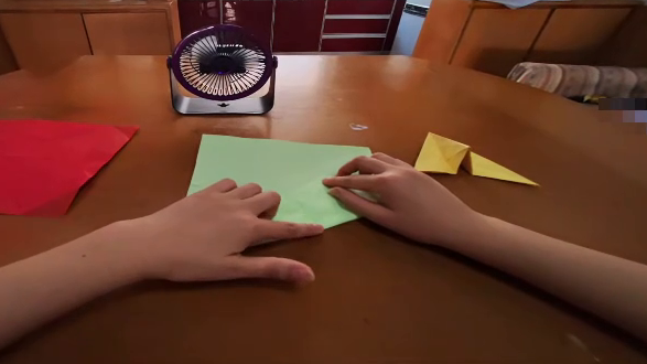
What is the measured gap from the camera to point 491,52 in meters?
1.87

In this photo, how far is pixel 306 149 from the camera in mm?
443

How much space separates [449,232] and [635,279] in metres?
0.10

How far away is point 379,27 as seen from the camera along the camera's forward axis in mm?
3300

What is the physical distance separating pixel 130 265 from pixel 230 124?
332 millimetres

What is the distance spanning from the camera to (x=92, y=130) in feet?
1.39

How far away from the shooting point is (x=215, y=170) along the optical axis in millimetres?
370

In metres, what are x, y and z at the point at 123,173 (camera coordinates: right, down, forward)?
(-0.220, -0.008, 0.361)

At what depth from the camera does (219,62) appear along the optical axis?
18.57 inches

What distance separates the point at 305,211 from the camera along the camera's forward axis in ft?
1.19

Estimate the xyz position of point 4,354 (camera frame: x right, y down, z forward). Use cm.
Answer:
(-17.8, 12.9, 19.3)

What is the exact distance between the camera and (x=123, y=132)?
1.411 feet

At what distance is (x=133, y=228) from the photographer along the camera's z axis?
237 mm

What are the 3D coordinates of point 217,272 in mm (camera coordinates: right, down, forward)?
(-73, 80, 251)
